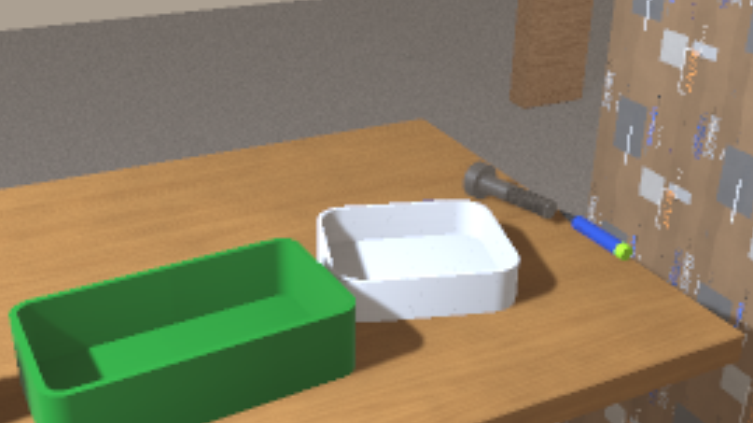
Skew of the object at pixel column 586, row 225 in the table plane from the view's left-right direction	62°
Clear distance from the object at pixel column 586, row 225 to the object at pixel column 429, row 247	9.5 cm
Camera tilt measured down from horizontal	27°
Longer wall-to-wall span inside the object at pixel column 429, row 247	15.7 cm
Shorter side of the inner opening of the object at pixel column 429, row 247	13.0 cm
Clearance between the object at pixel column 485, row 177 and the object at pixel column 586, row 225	1.3 cm
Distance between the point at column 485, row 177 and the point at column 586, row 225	11.9 cm
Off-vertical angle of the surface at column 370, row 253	89°
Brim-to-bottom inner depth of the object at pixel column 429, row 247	3.6 cm
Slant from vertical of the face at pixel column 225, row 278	0°
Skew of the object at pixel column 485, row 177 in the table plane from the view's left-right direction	46°
